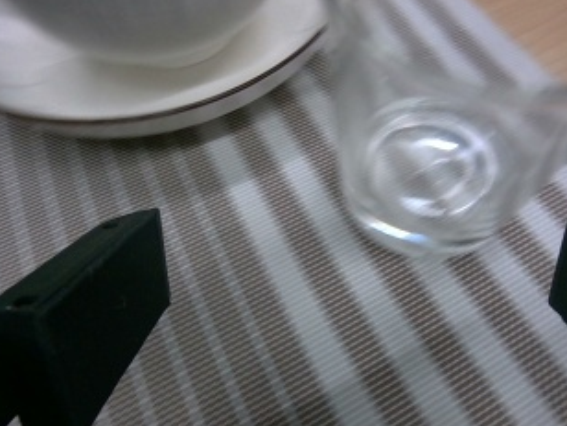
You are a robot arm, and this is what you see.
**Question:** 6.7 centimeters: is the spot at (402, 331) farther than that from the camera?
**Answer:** Yes.

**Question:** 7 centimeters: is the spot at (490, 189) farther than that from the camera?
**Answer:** Yes.

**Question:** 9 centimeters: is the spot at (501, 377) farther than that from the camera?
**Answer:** Yes.

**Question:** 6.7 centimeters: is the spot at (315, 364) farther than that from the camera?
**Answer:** Yes.

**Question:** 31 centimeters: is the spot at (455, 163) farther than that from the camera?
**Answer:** No.

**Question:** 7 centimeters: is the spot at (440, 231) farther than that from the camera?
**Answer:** Yes.

